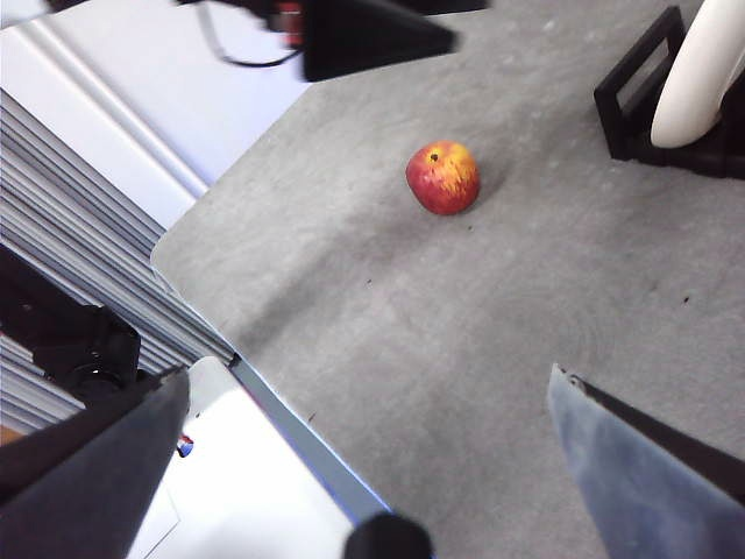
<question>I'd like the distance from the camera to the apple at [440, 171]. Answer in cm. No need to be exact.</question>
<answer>Its depth is about 52 centimeters.</answer>
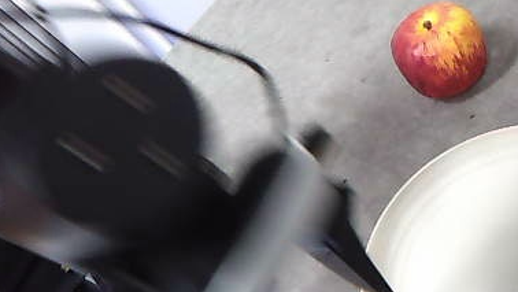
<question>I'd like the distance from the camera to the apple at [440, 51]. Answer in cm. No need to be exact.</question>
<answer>Its depth is about 48 centimeters.</answer>
